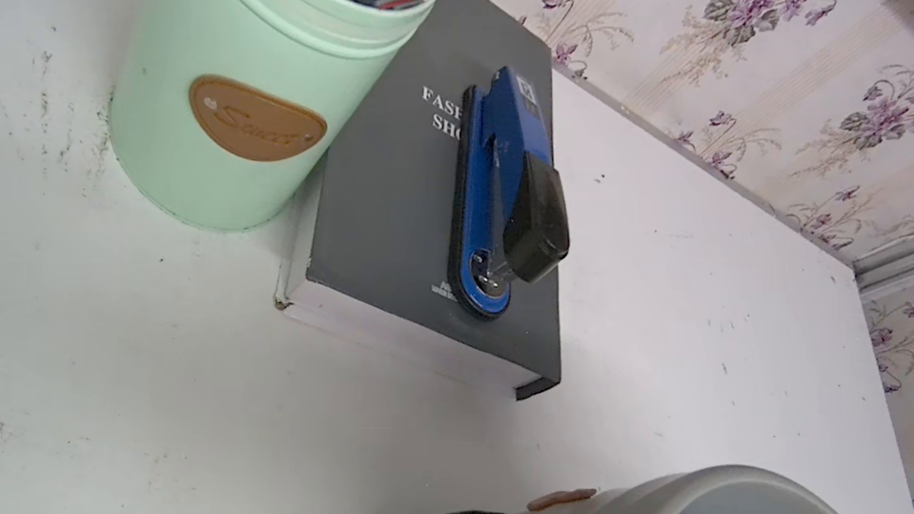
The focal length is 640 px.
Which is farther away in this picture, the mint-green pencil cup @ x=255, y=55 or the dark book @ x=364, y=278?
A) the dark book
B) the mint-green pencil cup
A
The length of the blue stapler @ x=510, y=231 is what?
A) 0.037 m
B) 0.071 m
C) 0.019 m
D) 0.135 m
D
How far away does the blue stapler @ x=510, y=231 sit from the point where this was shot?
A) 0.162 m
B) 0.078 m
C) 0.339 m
C
